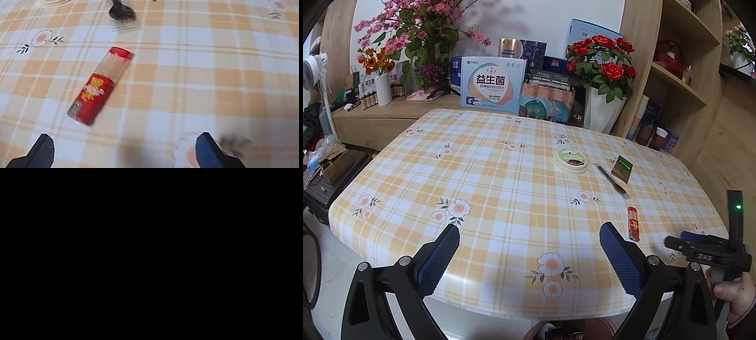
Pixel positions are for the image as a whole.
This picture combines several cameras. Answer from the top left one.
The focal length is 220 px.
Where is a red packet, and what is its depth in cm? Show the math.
Pixel: (99, 85)
Edge pixels: (89, 77), (112, 92)
Size in pixels = √((112 - 89)² + (92 - 77)²) = 27 px
True size ≈ 2.6 cm
Depth = focal length × true size / size in pixels = 220 × 2.6 / 27 = 21.2 cm
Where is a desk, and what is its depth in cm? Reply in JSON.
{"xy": [250, 66], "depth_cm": 19.0}
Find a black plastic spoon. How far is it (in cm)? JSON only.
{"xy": [120, 5], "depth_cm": 27.1}
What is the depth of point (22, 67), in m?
0.246
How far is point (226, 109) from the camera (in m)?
0.172
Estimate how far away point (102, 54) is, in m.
0.232
